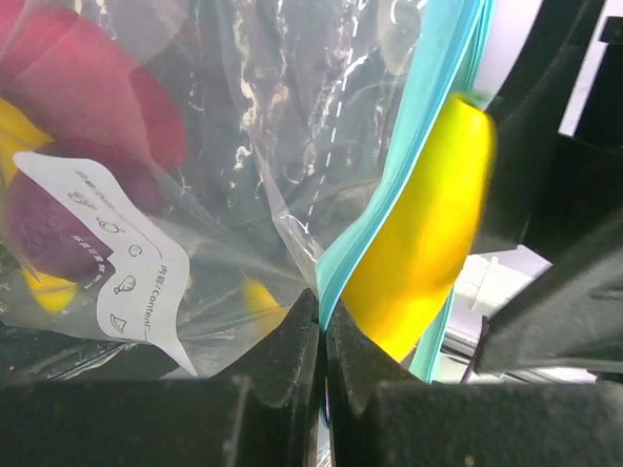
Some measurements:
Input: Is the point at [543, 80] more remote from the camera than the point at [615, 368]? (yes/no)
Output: yes
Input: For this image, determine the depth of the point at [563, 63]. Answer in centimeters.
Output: 15.9 cm
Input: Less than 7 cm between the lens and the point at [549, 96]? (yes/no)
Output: no
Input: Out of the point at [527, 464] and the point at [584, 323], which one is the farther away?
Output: the point at [584, 323]
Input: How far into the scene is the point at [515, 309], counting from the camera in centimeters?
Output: 11.4 cm
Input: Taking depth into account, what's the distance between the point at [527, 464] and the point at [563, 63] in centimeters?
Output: 16.8 cm
